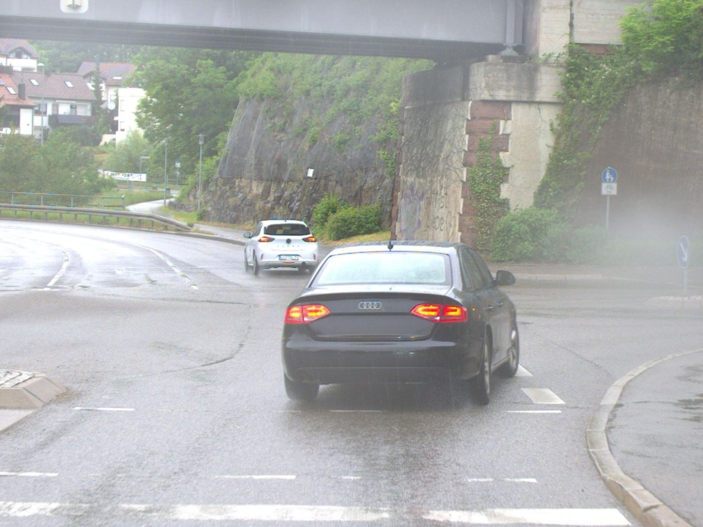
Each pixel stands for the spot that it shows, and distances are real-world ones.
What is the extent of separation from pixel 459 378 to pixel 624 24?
3548 cm

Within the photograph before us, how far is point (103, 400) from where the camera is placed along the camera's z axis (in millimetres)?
15341

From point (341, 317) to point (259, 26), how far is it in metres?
33.9

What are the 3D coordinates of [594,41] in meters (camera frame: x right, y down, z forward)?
(6.66, -6.01, 48.08)

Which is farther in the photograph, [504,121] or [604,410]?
[504,121]

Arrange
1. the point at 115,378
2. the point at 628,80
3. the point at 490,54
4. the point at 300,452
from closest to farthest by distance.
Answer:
the point at 300,452
the point at 115,378
the point at 628,80
the point at 490,54

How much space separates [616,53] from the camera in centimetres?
4843

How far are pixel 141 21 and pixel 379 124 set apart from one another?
70.6 feet

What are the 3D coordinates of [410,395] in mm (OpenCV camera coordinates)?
(472, 1048, 14074)

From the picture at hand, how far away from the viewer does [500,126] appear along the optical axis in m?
47.9

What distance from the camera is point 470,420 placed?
46.3ft

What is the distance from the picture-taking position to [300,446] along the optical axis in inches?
486

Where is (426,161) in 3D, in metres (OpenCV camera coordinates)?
(2.31, -3.13, 54.59)

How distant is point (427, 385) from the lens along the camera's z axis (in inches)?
553

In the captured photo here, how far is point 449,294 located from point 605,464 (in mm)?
2948

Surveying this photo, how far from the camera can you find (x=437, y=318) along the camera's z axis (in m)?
14.2

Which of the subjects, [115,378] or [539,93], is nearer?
[115,378]

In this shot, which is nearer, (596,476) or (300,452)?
(596,476)

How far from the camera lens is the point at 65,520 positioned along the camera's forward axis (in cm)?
922

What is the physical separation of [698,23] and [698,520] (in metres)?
39.4

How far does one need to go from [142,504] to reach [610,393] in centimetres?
720

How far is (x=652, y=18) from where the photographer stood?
4595cm

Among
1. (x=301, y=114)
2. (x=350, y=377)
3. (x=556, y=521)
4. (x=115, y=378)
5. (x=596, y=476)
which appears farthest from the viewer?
(x=301, y=114)
